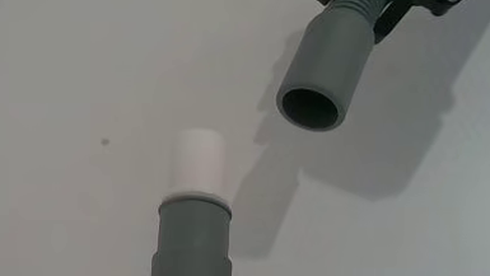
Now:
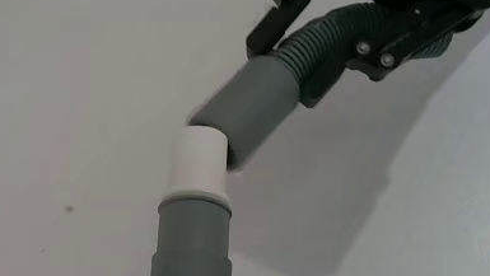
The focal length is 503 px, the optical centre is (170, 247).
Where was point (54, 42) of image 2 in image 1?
out of view
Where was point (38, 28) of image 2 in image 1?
out of view
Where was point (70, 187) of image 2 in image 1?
[109, 114]
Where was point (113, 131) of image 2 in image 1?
[152, 61]
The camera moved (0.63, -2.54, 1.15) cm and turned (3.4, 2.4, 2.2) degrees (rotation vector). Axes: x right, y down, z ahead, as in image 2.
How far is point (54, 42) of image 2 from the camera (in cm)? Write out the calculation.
Same point in image 1: out of view, so can't triangulate
Estimated depth ~ 35.1 cm
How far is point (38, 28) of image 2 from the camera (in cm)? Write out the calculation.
Same point in image 1: out of view, so can't triangulate
Estimated depth ~ 36.1 cm
